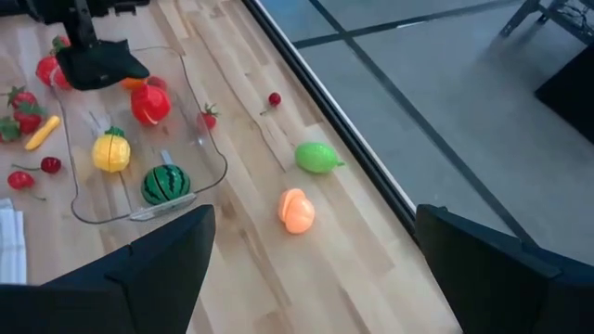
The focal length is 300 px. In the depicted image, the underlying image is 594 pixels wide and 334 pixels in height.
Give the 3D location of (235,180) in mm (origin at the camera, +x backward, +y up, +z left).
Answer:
(-476, -22, 94)

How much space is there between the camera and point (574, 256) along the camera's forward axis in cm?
155.2

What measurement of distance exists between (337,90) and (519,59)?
1.676 meters

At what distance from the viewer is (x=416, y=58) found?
2.178 meters

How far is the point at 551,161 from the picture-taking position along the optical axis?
187.9 cm

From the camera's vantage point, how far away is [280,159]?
0.512m

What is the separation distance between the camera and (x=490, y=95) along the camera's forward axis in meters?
2.112

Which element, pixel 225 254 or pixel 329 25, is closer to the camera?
pixel 225 254

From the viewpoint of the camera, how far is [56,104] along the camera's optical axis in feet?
1.606

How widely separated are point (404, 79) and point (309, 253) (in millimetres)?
1885

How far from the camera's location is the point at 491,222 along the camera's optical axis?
1570 millimetres

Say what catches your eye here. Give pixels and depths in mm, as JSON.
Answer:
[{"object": "tupperware", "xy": [209, 152], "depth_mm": 494}, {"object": "striped green ball", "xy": [166, 186], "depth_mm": 371}]

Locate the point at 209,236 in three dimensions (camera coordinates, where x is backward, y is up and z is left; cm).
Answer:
(-9.9, -2.3, 2.8)

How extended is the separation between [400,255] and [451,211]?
4.209ft

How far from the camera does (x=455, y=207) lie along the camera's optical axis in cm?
157.7

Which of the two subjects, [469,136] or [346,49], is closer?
[469,136]

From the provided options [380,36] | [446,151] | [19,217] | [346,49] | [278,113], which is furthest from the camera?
[380,36]

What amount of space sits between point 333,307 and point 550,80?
99.55 inches
